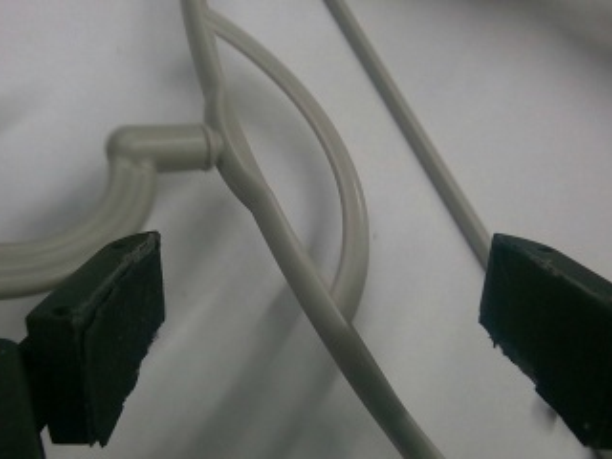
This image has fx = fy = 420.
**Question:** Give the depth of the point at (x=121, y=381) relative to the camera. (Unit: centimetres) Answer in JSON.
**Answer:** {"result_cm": 7.4}

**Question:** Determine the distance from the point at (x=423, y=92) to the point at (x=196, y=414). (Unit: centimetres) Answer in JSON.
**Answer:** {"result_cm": 17.6}

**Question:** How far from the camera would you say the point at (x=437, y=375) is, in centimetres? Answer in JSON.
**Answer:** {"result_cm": 14.6}

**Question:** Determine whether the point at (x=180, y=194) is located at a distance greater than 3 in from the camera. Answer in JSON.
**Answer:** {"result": true}

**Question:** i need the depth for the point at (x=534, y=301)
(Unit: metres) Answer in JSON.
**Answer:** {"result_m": 0.083}

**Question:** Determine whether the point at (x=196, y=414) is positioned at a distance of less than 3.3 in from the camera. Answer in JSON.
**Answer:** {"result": false}

